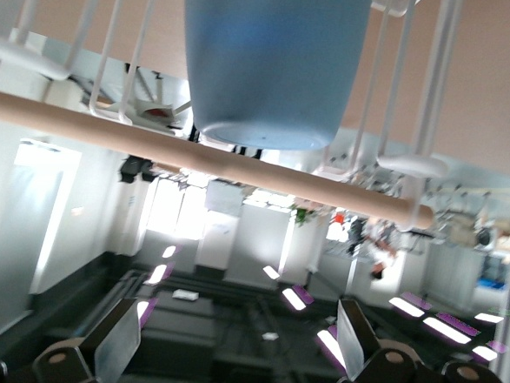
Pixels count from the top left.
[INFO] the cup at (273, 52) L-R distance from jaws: Right by 0.015 meters
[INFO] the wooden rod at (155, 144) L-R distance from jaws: Left by 0.041 meters
